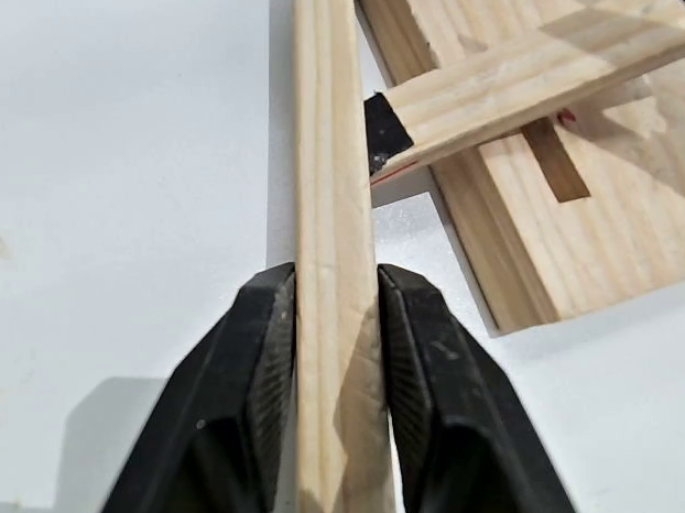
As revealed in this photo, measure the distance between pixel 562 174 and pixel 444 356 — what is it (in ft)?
0.288

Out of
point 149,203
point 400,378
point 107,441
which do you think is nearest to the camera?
point 400,378

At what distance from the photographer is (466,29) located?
0.122 m

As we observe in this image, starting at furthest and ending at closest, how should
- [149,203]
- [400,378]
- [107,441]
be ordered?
[149,203], [107,441], [400,378]

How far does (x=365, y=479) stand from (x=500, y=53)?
12.3 centimetres

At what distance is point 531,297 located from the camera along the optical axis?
104mm

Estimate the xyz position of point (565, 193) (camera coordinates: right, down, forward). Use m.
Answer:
(0.073, -0.021, 0.110)

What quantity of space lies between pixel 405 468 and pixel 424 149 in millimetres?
81

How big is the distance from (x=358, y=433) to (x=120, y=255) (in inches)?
3.52

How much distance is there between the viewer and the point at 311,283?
0.278 ft

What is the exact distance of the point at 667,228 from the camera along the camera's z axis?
10.8cm

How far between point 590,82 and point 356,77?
0.226ft

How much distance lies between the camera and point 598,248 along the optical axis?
0.342 feet

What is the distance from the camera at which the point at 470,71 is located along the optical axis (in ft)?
0.339

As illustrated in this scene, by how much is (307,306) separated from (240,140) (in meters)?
0.075

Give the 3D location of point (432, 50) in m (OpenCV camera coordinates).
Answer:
(0.031, -0.071, 0.117)

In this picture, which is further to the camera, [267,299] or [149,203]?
[149,203]

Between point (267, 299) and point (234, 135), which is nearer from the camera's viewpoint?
point (267, 299)

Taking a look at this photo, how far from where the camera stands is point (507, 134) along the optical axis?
0.112m

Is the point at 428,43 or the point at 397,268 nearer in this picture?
the point at 397,268

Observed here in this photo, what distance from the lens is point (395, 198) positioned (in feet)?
0.418

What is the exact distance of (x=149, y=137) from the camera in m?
0.119

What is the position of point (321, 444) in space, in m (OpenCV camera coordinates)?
(-0.005, 0.042, 0.073)
